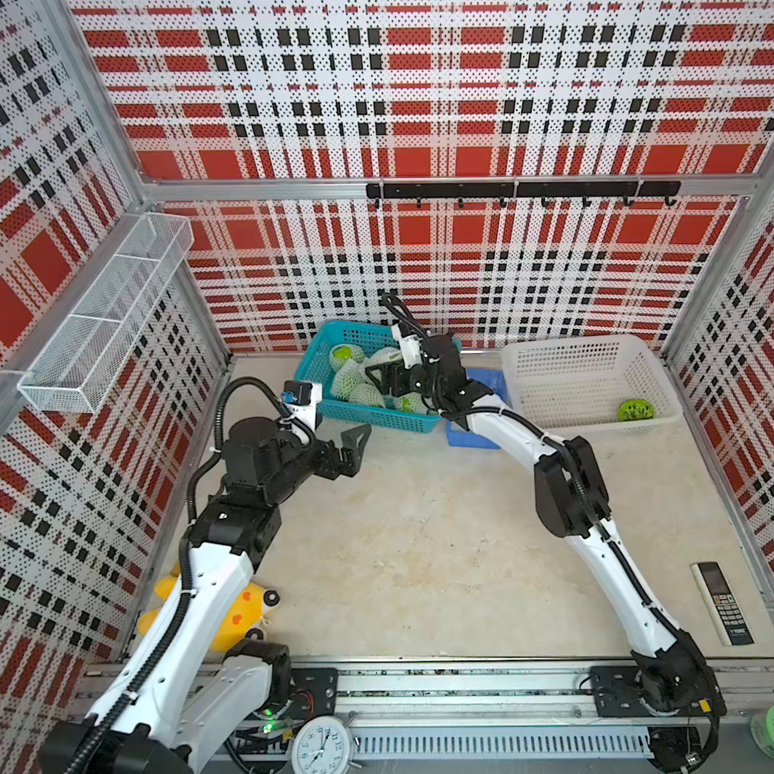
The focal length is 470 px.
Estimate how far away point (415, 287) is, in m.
1.135
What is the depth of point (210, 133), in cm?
84.8
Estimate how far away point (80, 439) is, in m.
0.771
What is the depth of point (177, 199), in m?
0.940
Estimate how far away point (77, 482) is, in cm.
76.2
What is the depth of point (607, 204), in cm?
96.3
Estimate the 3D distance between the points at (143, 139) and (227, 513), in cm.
73.3
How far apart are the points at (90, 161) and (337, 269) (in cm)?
47.4
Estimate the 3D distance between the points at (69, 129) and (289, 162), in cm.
34.0
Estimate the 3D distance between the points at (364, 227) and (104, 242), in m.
0.474
